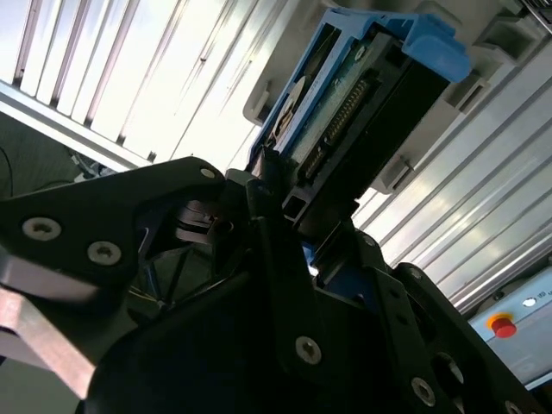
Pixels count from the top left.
measured depth of the disk located at (345, 113) ... 4.4 in
the spot at pixel (137, 63) depth ... 14.1 in
the spot at pixel (469, 40) to the disk located at (345, 113) straight line ... 12.2 in
the spot at pixel (343, 215) vs the spot at pixel (461, 87) closest ... The spot at pixel (343, 215)
nearer to lens (the spot at pixel (310, 305) / the spot at pixel (517, 188)) ... The spot at pixel (310, 305)
camera-to-spot at pixel (310, 351) distance ... 2.6 in
the spot at pixel (310, 305) distance from the spot at pixel (343, 215) ... 2.2 in
true distance the spot at pixel (517, 188) to the spot at pixel (461, 87) ... 6.7 in
